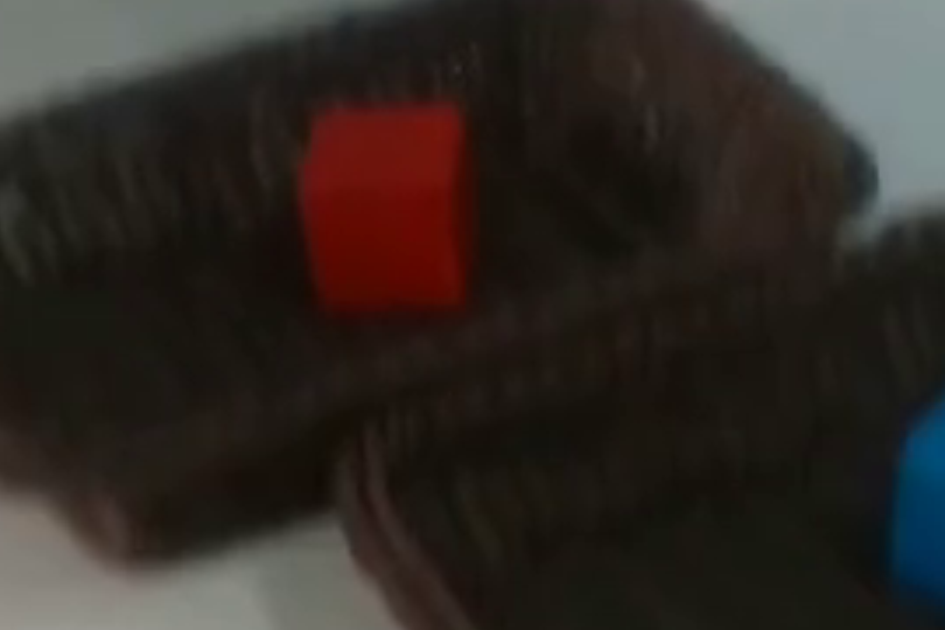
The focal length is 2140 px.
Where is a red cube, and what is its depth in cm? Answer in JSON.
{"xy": [383, 166], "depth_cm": 65.9}
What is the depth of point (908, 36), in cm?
81.9
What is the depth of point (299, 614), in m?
0.61
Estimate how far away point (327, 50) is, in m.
0.73
